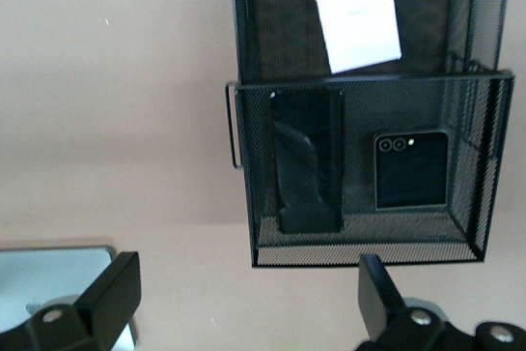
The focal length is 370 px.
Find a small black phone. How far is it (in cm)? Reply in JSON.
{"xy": [411, 160], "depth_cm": 36.4}
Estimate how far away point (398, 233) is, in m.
0.430
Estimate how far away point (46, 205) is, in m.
0.562
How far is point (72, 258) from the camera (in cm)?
58.6
